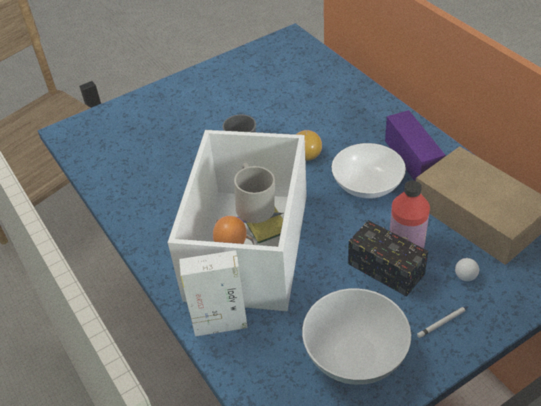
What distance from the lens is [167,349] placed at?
225.0 cm

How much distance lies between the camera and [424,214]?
128.4cm

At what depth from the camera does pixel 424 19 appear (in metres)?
1.677

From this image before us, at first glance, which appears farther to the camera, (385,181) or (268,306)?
(385,181)

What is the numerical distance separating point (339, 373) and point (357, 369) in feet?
0.105

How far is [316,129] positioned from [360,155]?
0.160 m

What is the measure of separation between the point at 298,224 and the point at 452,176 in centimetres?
32.5

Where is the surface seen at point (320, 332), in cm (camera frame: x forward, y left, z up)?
(123.7, -8.7, -22.7)

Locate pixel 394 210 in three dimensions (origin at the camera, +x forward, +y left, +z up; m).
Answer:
(1.297, -0.228, -0.013)

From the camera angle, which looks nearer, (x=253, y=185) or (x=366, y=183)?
(x=253, y=185)

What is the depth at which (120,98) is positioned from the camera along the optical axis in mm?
1790

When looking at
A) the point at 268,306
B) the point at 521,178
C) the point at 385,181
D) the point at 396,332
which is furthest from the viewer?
the point at 521,178

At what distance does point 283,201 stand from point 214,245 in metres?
0.329

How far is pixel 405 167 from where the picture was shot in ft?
5.065

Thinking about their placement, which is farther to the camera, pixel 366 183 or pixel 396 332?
pixel 366 183

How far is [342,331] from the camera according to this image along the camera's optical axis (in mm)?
1256

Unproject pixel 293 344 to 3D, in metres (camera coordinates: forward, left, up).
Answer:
(1.251, -0.040, -0.251)

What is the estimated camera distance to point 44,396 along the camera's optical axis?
2160mm

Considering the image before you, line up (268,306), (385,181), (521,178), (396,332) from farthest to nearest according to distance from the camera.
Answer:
(521,178) > (385,181) > (268,306) > (396,332)

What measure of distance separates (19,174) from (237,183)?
1.138 metres

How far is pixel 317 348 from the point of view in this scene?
121.6 cm

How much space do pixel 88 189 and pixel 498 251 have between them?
874 mm

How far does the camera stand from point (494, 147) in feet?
5.463
